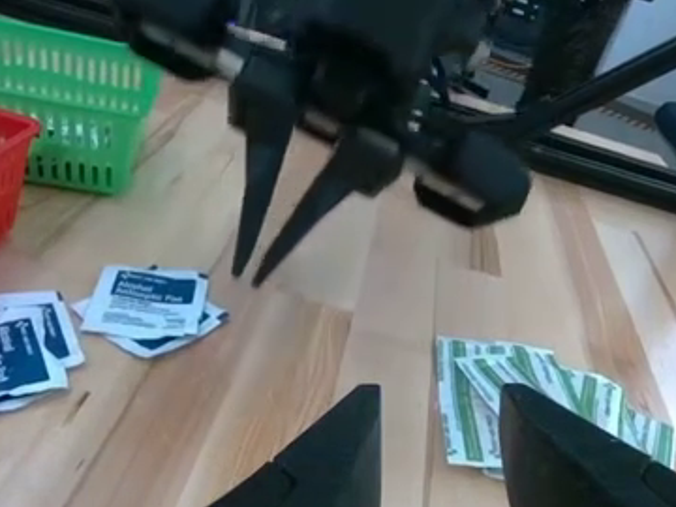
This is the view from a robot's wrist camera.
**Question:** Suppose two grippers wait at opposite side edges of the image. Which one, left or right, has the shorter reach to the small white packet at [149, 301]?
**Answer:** left

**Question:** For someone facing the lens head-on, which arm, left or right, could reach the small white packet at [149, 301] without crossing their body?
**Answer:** right

